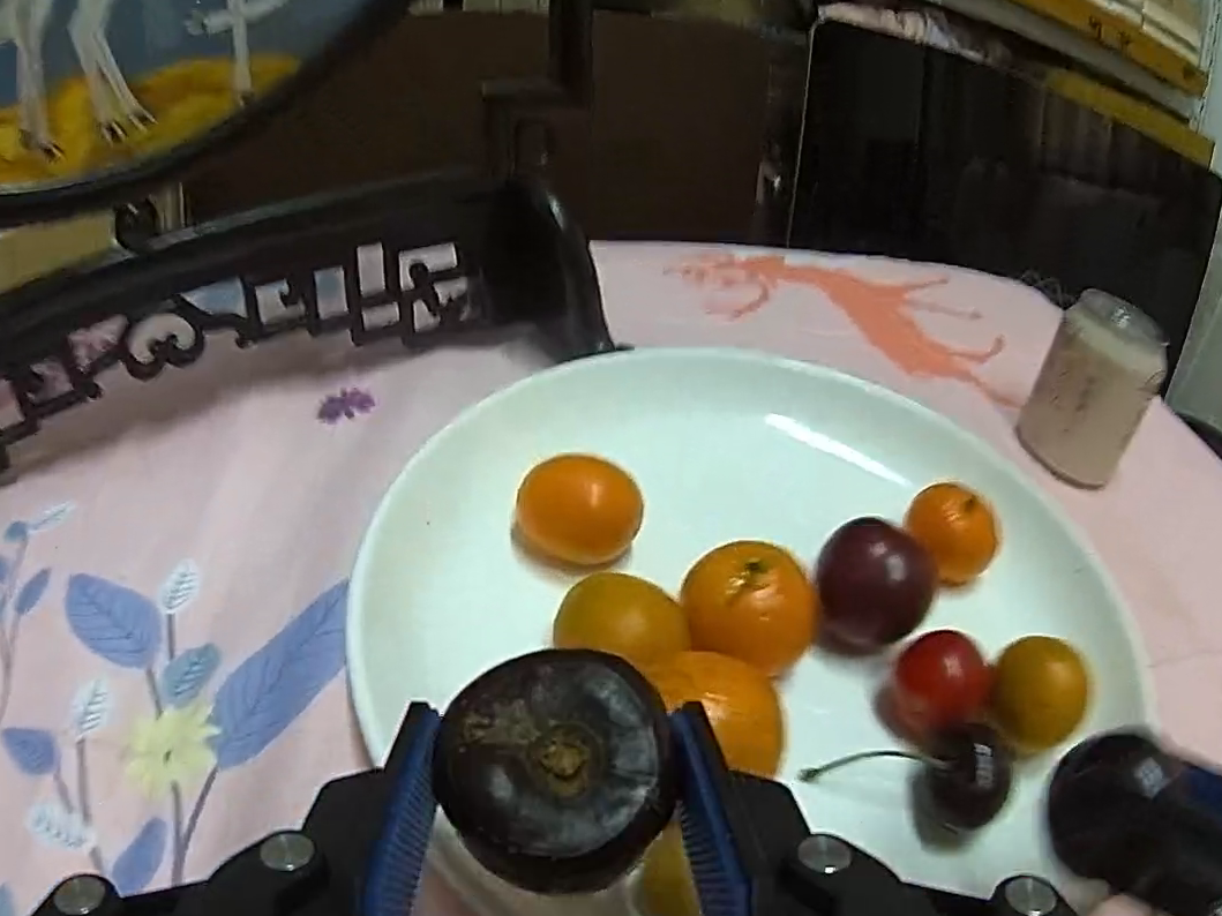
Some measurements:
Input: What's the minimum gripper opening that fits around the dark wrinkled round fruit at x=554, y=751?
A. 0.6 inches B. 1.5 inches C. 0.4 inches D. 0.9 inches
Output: B.
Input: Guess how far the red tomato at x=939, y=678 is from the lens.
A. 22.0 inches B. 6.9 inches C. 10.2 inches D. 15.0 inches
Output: B.
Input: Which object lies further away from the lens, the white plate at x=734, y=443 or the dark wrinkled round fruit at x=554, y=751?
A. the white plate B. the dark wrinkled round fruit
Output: A.
